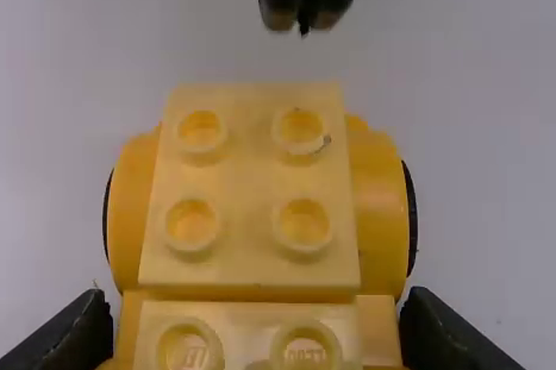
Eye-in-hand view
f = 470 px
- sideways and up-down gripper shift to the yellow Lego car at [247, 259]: 0 centimeters to the left, then 3 centimeters up
